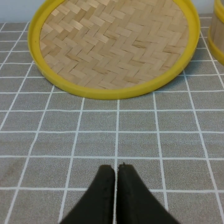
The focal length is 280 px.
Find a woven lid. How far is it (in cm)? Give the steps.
Position in the image: (114, 46)
Endpoints: (29, 49), (195, 49)
Span in the image = 195 - 29 = 166 px
Actual span: about 22.6 cm
Depth = focal length * actual span / span in the image = 280 * 22.6 / 166 = 38.1 cm
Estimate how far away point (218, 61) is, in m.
0.413
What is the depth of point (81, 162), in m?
0.278
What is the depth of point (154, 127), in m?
0.312
